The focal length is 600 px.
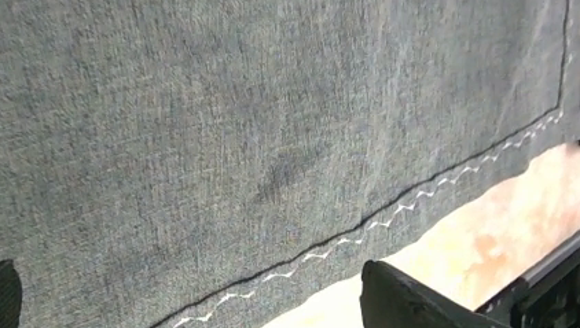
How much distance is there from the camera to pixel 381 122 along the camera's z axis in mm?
286

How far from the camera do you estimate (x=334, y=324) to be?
0.288 metres

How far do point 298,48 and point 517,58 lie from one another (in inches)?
7.24

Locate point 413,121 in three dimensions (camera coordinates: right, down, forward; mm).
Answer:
(58, -20, 304)

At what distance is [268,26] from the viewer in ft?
0.735

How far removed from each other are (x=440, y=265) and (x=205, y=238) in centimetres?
18.0

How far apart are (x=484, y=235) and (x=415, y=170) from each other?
98 millimetres

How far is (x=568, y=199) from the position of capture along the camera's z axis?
475 mm

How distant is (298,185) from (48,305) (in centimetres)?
11.4

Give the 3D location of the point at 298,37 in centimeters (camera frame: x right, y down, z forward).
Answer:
(0.2, -4.9, 23.7)

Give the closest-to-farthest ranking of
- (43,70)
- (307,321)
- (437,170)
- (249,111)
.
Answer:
(43,70)
(249,111)
(307,321)
(437,170)

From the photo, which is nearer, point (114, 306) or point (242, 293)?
point (114, 306)

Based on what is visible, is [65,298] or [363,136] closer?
[65,298]

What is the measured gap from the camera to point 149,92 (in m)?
0.189

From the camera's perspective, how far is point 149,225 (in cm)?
19.8

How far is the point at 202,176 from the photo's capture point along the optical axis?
0.694 feet

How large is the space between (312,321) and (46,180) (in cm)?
15.1

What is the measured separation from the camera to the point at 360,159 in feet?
0.916

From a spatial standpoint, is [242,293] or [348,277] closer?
[242,293]

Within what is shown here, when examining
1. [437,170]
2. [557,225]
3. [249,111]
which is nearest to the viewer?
[249,111]

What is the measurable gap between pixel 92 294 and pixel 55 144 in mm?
52

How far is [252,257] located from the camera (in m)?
0.238

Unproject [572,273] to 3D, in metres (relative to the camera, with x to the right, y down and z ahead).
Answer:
(0.211, 0.084, 0.484)
